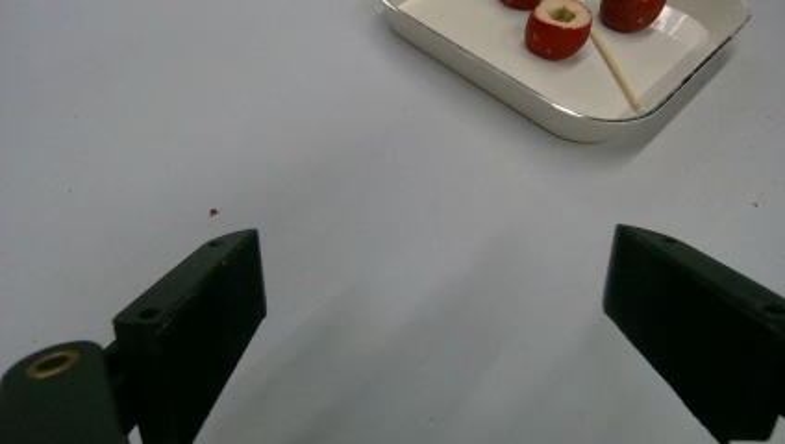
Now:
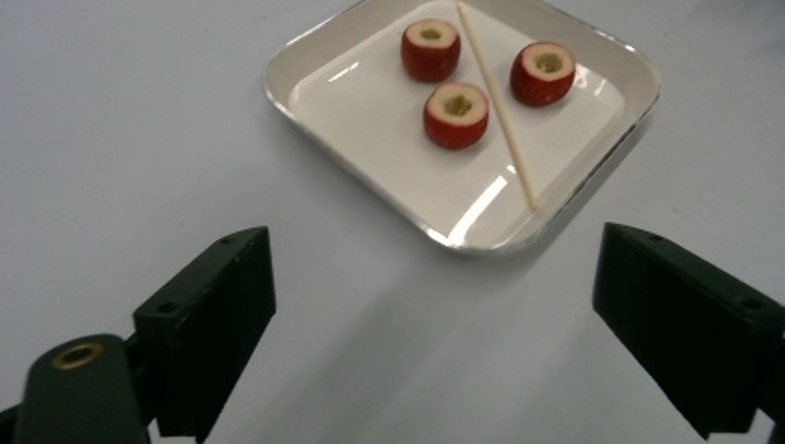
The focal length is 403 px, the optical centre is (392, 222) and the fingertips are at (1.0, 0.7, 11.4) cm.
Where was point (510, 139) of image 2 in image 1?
[605, 54]
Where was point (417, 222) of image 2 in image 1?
[538, 98]
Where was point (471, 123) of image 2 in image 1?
[578, 26]
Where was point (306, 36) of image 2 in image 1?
out of view
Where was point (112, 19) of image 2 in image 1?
out of view
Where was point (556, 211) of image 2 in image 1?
[654, 109]
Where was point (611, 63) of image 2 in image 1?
out of view
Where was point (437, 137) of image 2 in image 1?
[541, 45]
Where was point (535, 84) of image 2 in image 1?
[631, 3]
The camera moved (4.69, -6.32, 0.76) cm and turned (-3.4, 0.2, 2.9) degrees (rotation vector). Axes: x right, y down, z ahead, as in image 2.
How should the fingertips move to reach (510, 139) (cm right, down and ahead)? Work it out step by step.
Same point in image 1: (605, 54)
Lens distortion: small
With the camera's turn undone = (605, 54) rotated by (3.4, -0.2, -2.9) degrees = (600, 15)
Shift in y = 15 - 139 = -124 px
Pixels from centre = 15 - 222 = -207 px
Depth = (focal length * move down - pixels from centre * move ahead) / shift = (403 * (-6.32) - (-207) * 0.76) / (-124) = (-2546.96 - (-157.32)) / (-124) = -2389.64 / (-124) = 19.3 cm
Right of the camera = (x - centre x) * depth / focal length = (510 - 392) * 19.3 / 403 = 5.7 cm
Down from the camera = (y - centre y) * depth / focal length = (139 - 222) * 19.3 / 403 = -4.0 cm
From the fingertips = (right, down, depth) - fingertips = (5.7, -4.0, 19.3) - (1.0, 0.7, 11.4) = (4.7, -4.7, 7.9) cm
Would the fingertips close on that exact spot? no
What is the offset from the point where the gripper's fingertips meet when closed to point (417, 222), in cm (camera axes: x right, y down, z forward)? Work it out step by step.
Same point in image 1: (538, 98)
Lens distortion: small
With the camera's turn undone = (538, 98) rotated by (3.4, -0.2, -2.9) degrees = (532, 64)
Shift in y = 64 - 222 = -158 px
Pixels from centre = 64 - 222 = -158 px
Depth = (focal length * move down - pixels from centre * move ahead) / shift = (403 * (-6.32) - (-158) * 0.76) / (-158) = (-2546.96 - (-120.08)) / (-158) = -2426.88 / (-158) = 15.4 cm
Right of the camera = (x - centre x) * depth / focal length = (417 - 392) * 15.4 / 403 = 1.0 cm
Down from the camera = (y - centre y) * depth / focal length = (222 - 222) * 15.4 / 403 = 0.0 cm
From the fingertips = (right, down, depth) - fingertips = (1.0, 0.0, 15.4) - (1.0, 0.7, 11.4) = (0.0, -0.7, 4.0) cm
Would the fingertips close on that exact spot? no
